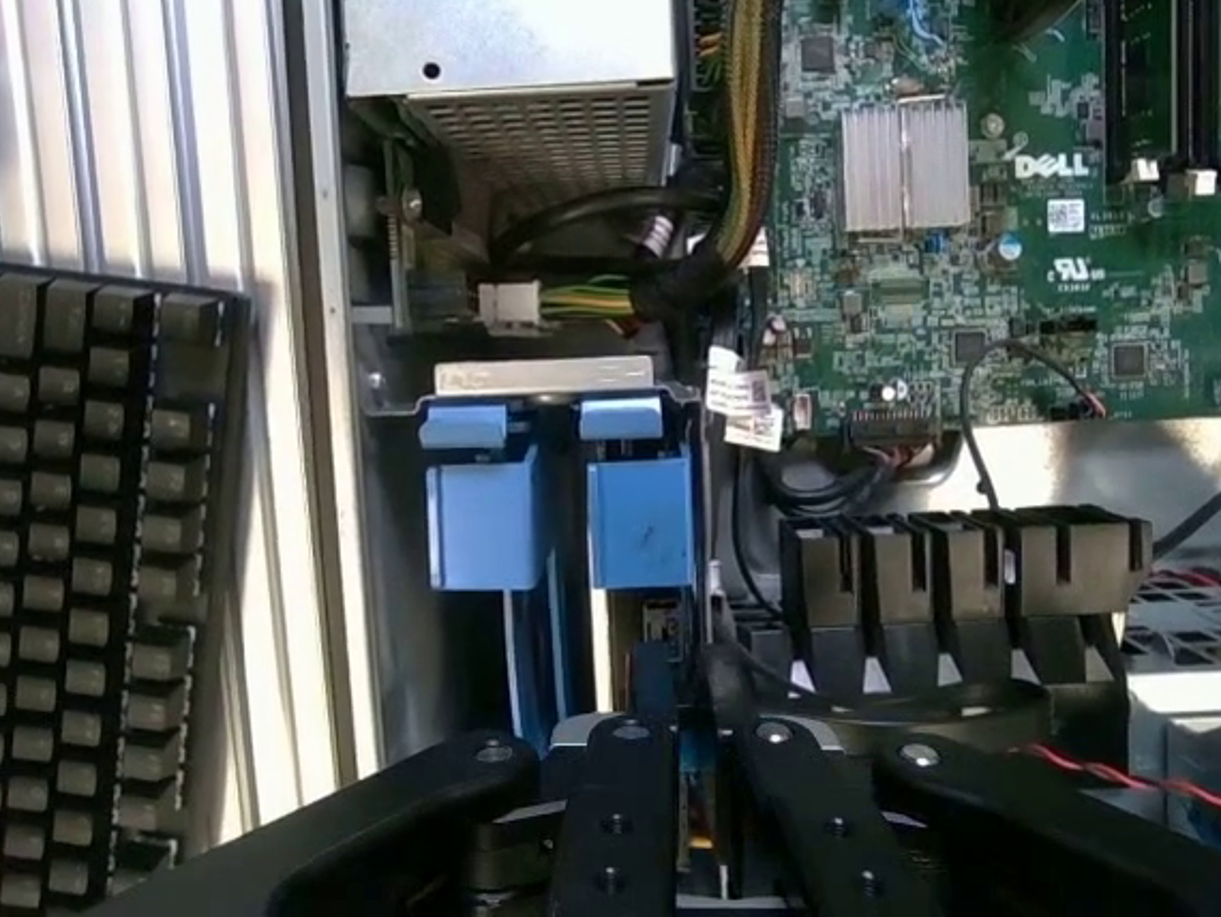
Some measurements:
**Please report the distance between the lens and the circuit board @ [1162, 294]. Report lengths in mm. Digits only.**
305

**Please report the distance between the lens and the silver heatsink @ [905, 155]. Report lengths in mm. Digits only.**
294

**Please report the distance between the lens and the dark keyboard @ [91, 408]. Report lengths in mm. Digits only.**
300

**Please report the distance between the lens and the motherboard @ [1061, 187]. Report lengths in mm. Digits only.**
303

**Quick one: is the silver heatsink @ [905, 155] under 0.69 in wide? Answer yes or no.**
No

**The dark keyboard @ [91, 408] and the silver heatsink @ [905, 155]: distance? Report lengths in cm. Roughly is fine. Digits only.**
30

